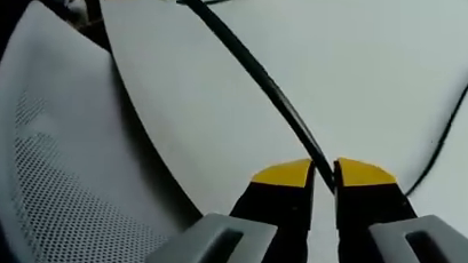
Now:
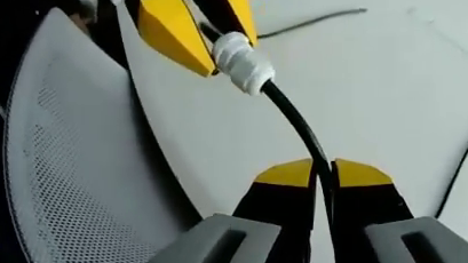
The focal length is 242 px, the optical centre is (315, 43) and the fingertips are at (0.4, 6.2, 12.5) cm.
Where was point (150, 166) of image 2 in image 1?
[134, 144]
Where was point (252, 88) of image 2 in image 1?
out of view
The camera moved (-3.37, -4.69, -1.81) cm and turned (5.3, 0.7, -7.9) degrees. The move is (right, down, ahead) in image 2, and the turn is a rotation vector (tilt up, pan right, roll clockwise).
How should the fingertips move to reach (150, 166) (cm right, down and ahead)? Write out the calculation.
Same point in image 1: (134, 144)
Lens distortion: too large to triangulate
Estimated depth: about 20.6 cm
Right of the camera: about -19.1 cm
Down from the camera: about 14.3 cm
From the fingertips = (right, down, depth) - fingertips = (-19.1, 14.3, 20.6) - (0.4, 6.2, 12.5) = (-19.5, 8.1, 8.1) cm
If I closed now, would that point be between the fingertips? no
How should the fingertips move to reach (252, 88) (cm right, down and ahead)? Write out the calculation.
Same point in image 1: out of view, so can't triangulate
Estimated depth: about 11.2 cm
Right of the camera = (x - centre x) * depth / focal length = (252 - 315) * 11.2 / 242 = -2.9 cm
Down from the camera = (y - centre y) * depth / focal length = (88 - 43) * 11.2 / 242 = 2.1 cm
From the fingertips = (right, down, depth) - fingertips = (-2.9, 2.1, 11.2) - (0.4, 6.2, 12.5) = (-3.3, -4.1, -1.3) cm
If I closed now, would that point be between the fingertips? no
